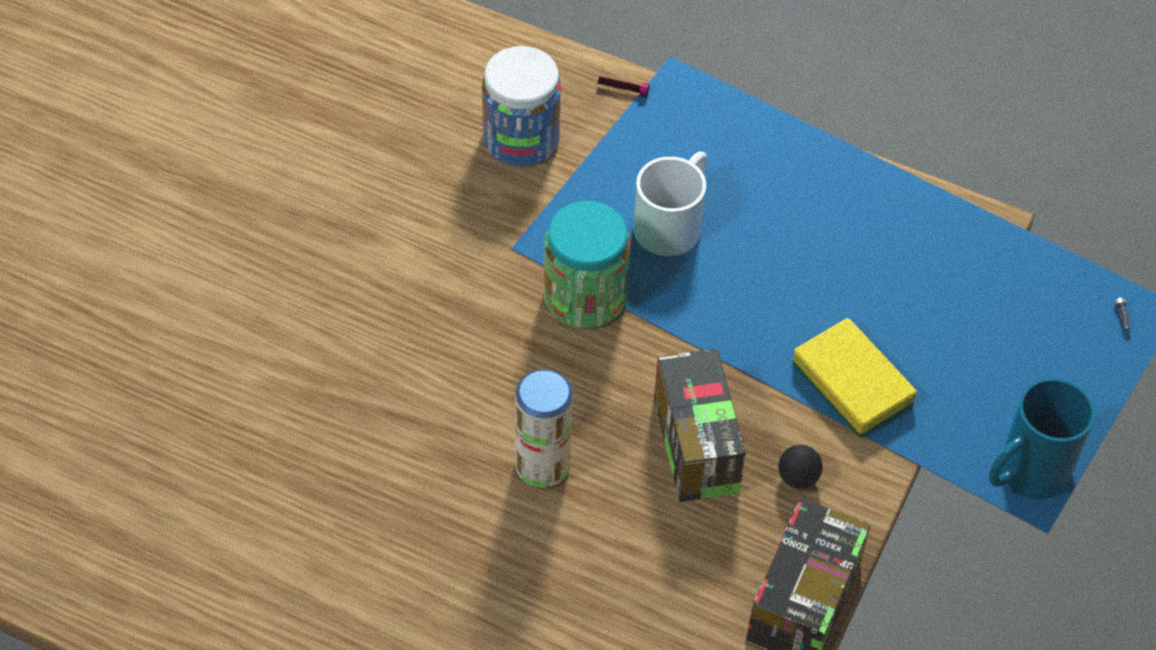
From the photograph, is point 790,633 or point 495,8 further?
point 495,8

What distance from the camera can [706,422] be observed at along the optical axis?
2.085 m

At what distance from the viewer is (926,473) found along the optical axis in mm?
3237

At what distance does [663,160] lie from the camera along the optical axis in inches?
89.10

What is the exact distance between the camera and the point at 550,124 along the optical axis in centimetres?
231.0

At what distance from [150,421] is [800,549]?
0.649 m

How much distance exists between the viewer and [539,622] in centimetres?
204.4

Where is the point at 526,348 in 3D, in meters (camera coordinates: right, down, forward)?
(-0.052, 0.023, 2.219)

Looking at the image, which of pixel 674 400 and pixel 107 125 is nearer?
pixel 674 400

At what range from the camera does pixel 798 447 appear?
2.113m

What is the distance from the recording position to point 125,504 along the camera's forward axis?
2106mm

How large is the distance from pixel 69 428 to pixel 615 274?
55.4 cm

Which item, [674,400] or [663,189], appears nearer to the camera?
[674,400]

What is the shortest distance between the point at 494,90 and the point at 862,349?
461mm

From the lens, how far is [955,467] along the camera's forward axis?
7.051 ft

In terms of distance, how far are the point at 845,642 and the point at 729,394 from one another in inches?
42.03

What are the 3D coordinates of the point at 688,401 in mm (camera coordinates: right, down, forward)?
(105, 73, 2099)
